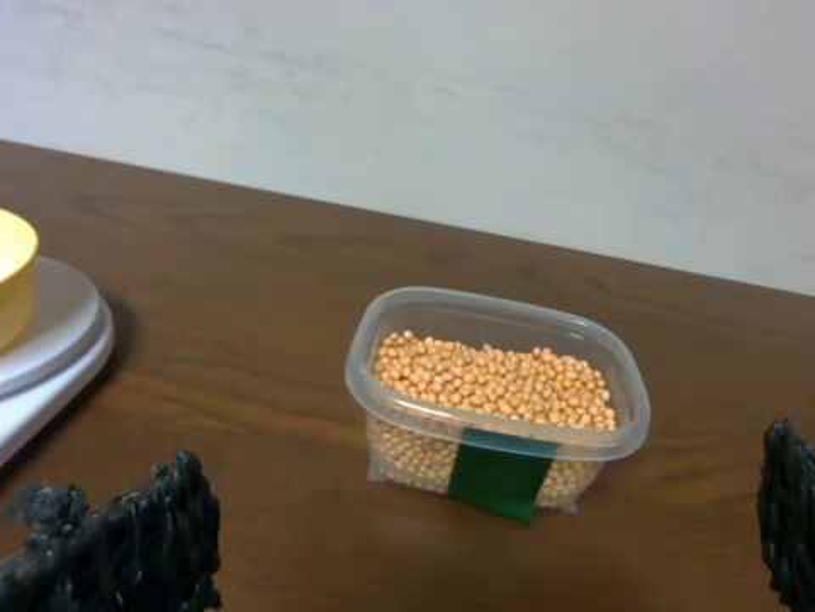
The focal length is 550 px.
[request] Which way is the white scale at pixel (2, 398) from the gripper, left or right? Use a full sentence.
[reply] To grasp the white scale, the jaws have to slide left.
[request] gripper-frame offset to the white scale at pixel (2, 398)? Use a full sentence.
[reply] The hand-frame displacement from the fingertips to the white scale at pixel (2, 398) is 23.1 cm to the left, 8.3 cm down and 15.1 cm forward.
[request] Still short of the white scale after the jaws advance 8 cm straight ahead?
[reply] yes
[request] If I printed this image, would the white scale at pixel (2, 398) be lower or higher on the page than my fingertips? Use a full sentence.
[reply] In the image, the white scale at pixel (2, 398) appears higher than the fingertips.
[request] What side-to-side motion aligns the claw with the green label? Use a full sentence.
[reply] For the fingers to line up with the green label, the hand should shift 1.2 cm to the right.
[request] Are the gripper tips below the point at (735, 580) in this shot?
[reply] No.
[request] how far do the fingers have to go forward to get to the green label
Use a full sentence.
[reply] The along-axis distance from the fingertips to the green label works out to 14.6 cm.
